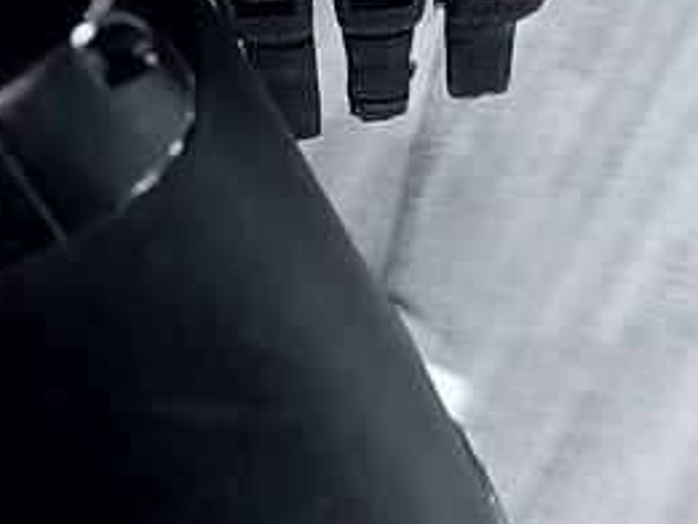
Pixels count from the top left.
From where the picture was taken, point x=635, y=359 is about 54.0 cm away.
Point x=501, y=274 sits 53.9 cm from the camera.
The depth of point x=522, y=413 is 54.0 cm.
Measured from the camera, the closer of point x=231, y=421 and point x=528, y=239 is point x=231, y=421.
